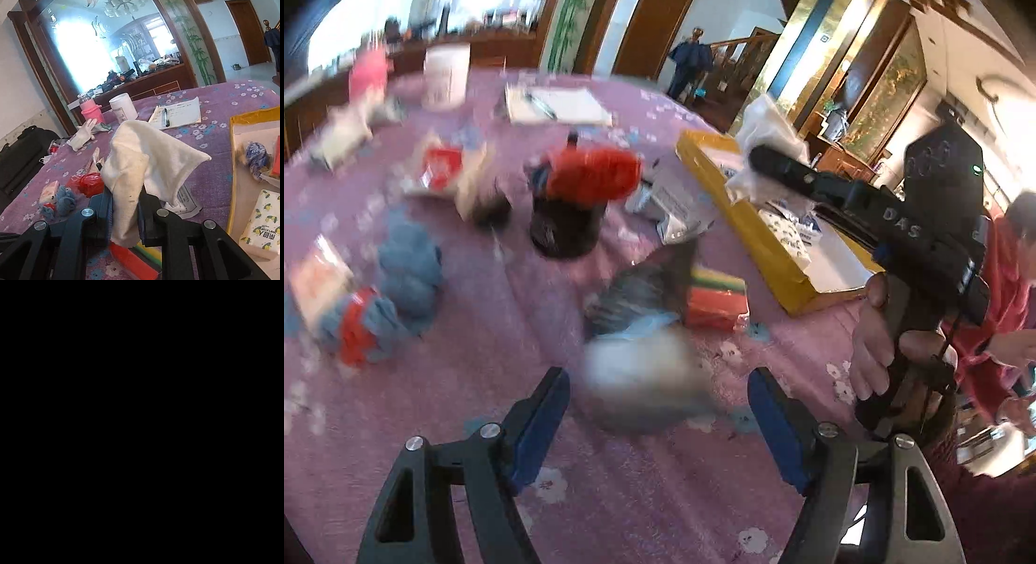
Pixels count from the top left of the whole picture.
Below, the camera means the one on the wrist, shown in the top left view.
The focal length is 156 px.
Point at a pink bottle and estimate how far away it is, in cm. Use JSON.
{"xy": [93, 112], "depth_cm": 66.4}
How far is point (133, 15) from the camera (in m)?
1.073
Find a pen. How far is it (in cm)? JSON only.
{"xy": [166, 118], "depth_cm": 48.5}
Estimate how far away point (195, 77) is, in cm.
105.3
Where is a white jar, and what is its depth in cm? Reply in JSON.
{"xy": [124, 111], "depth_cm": 59.2}
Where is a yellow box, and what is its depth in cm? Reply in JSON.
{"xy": [249, 194], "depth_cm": 14.8}
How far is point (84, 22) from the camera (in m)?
1.226
